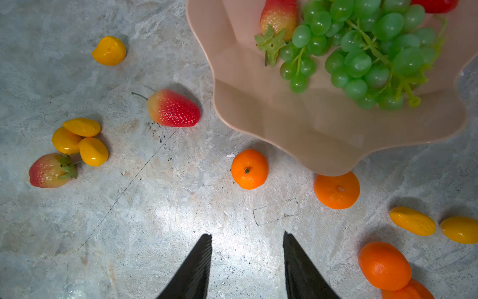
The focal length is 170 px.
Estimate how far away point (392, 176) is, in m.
0.19
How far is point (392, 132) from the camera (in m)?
0.15
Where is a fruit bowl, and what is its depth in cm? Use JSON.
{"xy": [314, 123], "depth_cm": 17.9}
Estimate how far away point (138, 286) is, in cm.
21.5
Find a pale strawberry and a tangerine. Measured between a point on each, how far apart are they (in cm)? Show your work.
Pale strawberry: pixel (279, 16), depth ≈ 17.0 cm
Tangerine: pixel (249, 169), depth ≈ 17.6 cm
Offset across the image ≈ 14.9 cm
Depth offset = 17.6 - 17.0 = 0.6 cm
Total distance = √(offset across the image² + depth offset²) = √(14.9² + 0.6²) = 14.9 cm
